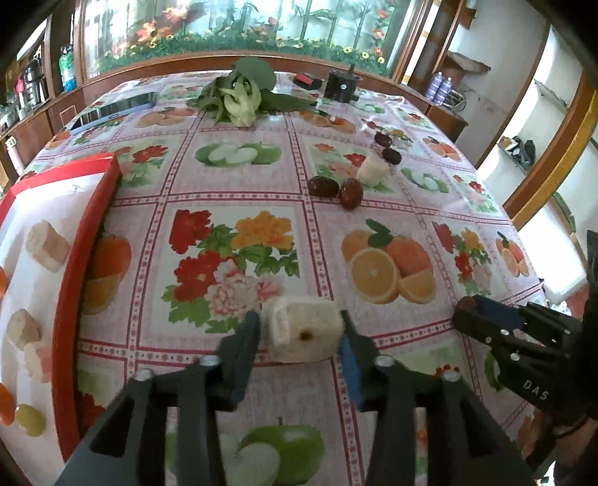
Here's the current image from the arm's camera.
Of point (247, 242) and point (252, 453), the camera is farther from point (247, 242).
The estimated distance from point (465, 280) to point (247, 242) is 203 millimeters.
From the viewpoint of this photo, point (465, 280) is 179 millimeters away.
